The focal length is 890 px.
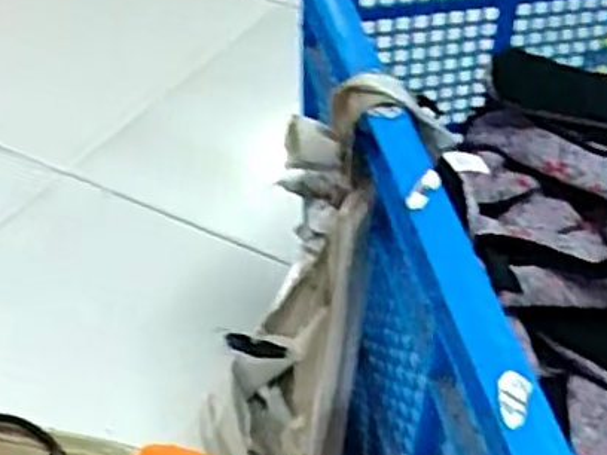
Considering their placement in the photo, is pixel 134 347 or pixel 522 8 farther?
pixel 134 347

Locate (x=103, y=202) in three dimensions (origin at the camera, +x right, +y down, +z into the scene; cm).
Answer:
(-29.2, -3.6, 132.7)

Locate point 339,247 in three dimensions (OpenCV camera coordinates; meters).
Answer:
(0.025, 0.013, 0.596)

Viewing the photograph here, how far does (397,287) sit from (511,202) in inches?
11.80

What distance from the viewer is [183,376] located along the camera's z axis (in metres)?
1.362

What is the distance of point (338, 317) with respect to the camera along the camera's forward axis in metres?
0.618

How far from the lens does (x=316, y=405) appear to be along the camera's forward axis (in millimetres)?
690

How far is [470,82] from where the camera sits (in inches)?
33.53

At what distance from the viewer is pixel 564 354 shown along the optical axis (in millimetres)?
763

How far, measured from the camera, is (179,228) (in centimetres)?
127.8

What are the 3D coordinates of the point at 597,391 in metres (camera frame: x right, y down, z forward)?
(0.253, 0.141, 0.758)

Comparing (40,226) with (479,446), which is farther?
(40,226)

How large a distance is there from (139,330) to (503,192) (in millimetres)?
730

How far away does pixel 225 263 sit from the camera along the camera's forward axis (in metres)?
1.256

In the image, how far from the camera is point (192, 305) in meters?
1.320

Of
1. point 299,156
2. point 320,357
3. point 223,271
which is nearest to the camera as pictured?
point 299,156

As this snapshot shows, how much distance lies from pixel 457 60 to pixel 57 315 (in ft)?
2.741

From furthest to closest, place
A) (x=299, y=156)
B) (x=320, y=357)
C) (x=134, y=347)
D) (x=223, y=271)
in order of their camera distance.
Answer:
1. (x=134, y=347)
2. (x=223, y=271)
3. (x=320, y=357)
4. (x=299, y=156)

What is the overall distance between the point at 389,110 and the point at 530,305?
0.292 metres

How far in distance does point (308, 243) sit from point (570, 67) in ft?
1.347

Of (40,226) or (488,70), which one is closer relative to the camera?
(488,70)

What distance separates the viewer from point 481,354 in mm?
395

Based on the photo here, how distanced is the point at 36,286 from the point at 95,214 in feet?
0.568
